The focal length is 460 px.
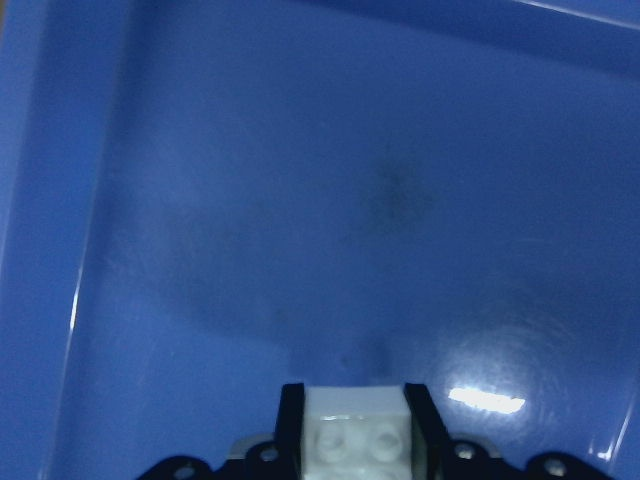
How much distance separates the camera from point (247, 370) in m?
0.186

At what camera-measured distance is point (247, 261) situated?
0.594 feet

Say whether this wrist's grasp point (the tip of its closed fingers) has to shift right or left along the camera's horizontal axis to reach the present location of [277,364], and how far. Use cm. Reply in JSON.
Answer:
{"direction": "left", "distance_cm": 3.0}

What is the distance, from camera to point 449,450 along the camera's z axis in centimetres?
12.0

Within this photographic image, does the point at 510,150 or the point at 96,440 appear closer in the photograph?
the point at 510,150

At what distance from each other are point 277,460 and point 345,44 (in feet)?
0.458

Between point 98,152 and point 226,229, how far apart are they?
57 millimetres

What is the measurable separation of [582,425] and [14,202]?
0.222 metres

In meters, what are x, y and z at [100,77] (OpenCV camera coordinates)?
(-0.082, -0.061, 0.171)

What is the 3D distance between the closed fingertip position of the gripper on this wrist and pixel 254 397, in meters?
0.048

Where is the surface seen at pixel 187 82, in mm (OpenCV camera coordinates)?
(-51, -60, 175)

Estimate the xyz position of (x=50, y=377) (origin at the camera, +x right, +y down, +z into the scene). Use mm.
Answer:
(-108, 54, 184)

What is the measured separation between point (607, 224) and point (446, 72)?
0.267ft

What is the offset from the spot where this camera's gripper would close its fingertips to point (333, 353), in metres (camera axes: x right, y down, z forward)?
(-0.008, -0.014, 0.022)

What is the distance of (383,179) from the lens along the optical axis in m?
0.174

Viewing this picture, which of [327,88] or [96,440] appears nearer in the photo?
[327,88]

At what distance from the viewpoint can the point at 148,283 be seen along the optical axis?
18.5 centimetres

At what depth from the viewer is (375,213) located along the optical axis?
0.576 ft

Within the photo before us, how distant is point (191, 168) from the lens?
0.586ft

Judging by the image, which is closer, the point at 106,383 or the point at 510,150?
the point at 510,150

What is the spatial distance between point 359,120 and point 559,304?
0.102m

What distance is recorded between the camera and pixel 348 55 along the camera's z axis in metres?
0.170

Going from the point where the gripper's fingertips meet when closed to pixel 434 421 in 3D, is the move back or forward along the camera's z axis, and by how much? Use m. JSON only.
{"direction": "back", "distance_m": 0.029}

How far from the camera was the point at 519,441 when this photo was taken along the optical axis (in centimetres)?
18.1

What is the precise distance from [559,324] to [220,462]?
0.133 metres
